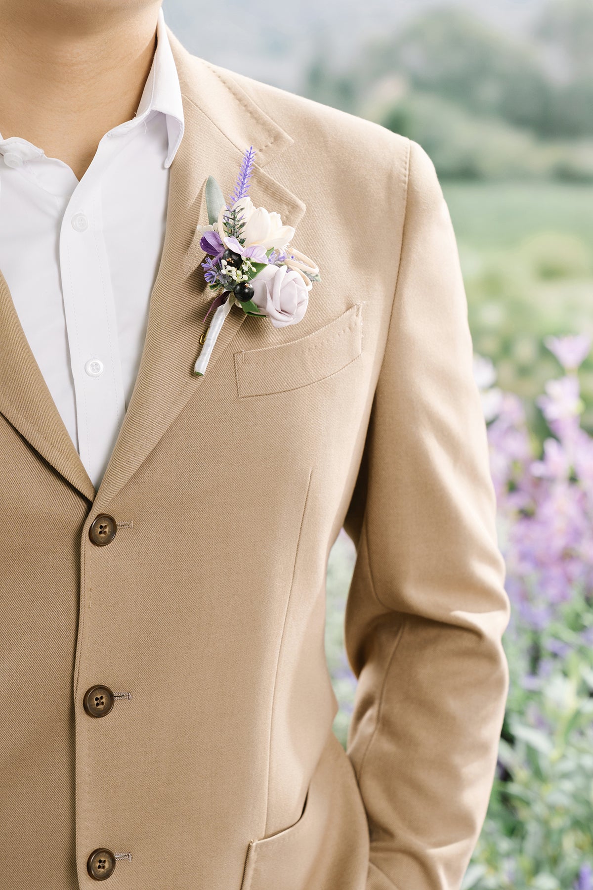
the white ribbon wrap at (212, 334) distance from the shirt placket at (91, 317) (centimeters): 8.6
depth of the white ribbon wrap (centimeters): 86.6
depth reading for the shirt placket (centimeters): 86.8
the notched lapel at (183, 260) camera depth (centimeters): 87.7
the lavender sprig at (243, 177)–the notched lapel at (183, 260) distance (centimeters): 7.3
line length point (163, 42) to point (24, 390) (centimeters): 29.0
